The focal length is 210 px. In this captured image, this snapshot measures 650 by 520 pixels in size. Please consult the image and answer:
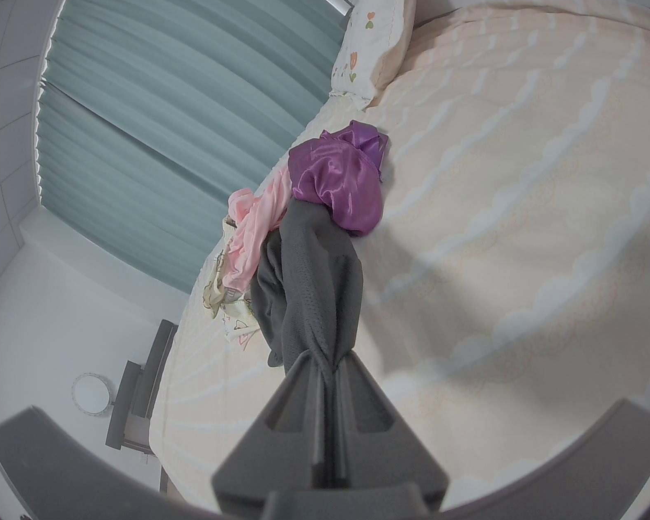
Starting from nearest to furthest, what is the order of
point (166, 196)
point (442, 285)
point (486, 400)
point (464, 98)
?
point (486, 400), point (442, 285), point (464, 98), point (166, 196)

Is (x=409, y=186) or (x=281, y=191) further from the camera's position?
(x=281, y=191)

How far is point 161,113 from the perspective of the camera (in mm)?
1085

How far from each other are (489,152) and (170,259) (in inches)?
111.26

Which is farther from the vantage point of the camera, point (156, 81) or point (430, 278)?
point (156, 81)

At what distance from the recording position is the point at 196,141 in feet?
4.240

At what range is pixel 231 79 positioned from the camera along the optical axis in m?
1.017

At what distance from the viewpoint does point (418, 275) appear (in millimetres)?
164

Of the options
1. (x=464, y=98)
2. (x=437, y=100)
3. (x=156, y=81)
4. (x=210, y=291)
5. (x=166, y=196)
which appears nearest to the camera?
(x=464, y=98)

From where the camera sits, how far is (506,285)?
0.107 metres

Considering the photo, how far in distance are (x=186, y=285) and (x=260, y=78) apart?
2579mm

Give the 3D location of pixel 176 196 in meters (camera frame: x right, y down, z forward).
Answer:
(-1.327, -0.545, 1.606)

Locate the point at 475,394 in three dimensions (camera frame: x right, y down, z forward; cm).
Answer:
(8.5, 7.8, 9.5)

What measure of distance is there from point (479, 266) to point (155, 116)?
1967mm

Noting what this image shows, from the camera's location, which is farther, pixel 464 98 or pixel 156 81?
pixel 156 81

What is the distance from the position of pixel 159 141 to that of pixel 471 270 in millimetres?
1990

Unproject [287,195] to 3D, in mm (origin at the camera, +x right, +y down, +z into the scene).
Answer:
(-61, -103, 330)

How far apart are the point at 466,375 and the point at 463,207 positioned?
124 mm

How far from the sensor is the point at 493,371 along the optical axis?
0.308 ft

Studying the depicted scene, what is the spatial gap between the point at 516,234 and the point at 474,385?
98mm

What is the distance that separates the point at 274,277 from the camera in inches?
11.05

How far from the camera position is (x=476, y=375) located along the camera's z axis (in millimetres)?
100

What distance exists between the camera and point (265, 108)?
1.197 metres
